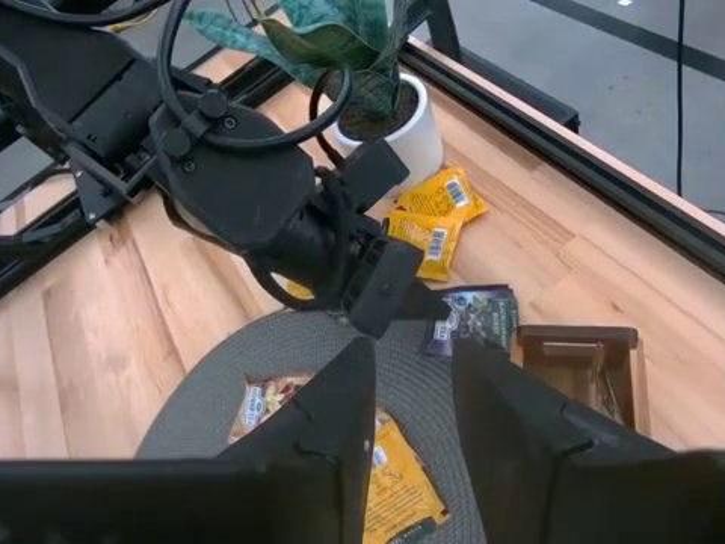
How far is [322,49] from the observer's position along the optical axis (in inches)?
13.19

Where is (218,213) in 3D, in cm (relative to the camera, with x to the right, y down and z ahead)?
(-6.5, -2.6, 22.2)

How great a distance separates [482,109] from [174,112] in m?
0.356

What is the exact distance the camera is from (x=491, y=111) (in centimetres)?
48.8

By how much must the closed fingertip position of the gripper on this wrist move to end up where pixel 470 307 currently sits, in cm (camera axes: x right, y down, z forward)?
(7.2, 0.8, 27.0)

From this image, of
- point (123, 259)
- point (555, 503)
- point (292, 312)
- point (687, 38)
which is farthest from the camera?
point (687, 38)

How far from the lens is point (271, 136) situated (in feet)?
0.762

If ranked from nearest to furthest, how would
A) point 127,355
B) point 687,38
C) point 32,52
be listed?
point 32,52 < point 127,355 < point 687,38

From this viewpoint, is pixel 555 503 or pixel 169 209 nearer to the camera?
pixel 555 503

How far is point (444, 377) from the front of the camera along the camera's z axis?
377mm

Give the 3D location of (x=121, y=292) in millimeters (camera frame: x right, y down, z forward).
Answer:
(-274, 23, 559)

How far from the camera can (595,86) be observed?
155.8cm

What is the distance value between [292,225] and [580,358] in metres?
0.211

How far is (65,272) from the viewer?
2.023ft

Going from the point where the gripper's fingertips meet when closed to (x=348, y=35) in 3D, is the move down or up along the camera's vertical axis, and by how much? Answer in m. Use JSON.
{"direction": "up", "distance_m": 0.182}

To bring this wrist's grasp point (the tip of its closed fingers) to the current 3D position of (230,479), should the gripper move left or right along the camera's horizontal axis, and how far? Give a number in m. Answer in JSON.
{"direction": "left", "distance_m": 0.022}

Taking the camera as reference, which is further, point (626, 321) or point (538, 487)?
point (626, 321)

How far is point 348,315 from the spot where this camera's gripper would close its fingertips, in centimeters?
15.7

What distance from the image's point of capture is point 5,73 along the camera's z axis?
0.266 meters

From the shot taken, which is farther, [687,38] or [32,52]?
[687,38]

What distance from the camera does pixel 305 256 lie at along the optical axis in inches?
11.80

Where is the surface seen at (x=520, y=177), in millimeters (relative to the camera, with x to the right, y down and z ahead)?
(145, -87, 448)

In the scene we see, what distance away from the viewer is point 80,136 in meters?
0.264

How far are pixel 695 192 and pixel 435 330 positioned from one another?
122.3cm

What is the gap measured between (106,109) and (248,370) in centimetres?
25.0

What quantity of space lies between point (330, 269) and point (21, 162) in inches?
29.69

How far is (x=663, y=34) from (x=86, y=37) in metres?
1.840
